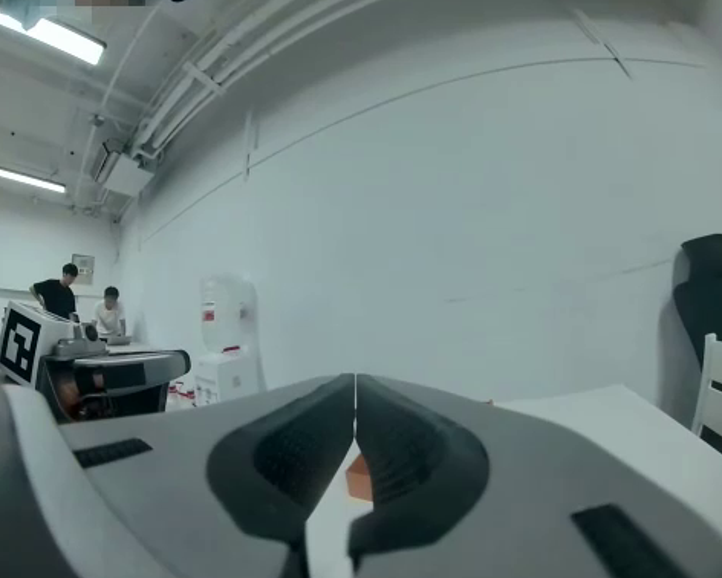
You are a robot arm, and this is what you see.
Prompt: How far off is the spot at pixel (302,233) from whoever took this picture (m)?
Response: 1.216 m

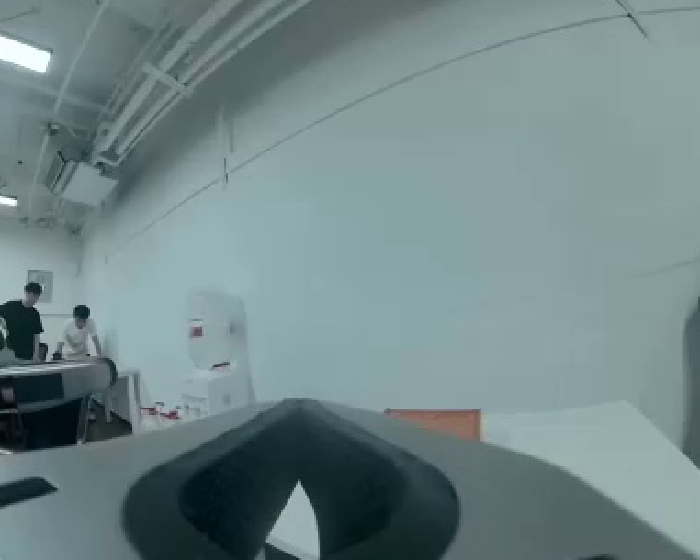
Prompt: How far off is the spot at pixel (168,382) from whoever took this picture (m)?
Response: 1.916 m

